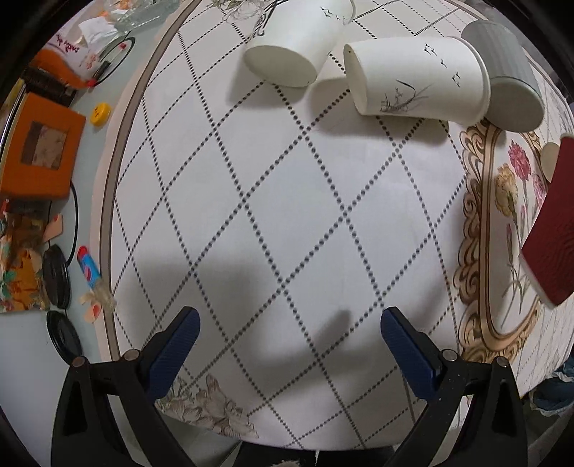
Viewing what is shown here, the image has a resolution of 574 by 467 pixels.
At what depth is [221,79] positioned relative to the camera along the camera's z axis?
136 millimetres

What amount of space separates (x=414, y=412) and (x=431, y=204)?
0.184m

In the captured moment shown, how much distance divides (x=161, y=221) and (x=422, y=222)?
0.186 metres

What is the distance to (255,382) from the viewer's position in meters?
0.144

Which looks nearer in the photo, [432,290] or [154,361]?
[154,361]

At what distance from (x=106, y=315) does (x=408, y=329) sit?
0.252m

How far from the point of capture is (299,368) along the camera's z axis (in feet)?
0.460

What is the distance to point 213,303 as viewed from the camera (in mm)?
144

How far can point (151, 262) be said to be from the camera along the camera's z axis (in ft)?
0.485

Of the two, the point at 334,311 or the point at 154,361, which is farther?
the point at 334,311

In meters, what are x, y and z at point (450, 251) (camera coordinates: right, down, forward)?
(0.115, 0.006, 0.126)

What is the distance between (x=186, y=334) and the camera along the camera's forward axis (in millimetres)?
89

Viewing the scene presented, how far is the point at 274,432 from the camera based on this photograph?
0.145m

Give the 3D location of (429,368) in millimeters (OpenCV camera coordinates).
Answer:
(51, 45, 58)

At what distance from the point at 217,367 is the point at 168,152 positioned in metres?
0.172

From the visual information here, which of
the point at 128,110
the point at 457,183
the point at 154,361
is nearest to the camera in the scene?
the point at 154,361

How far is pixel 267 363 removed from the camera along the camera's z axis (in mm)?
142

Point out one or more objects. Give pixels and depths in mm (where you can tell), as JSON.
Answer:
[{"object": "orange box", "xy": [40, 147]}, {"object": "yellow cap", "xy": [99, 113]}, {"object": "round table", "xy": [251, 201], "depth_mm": 138}]
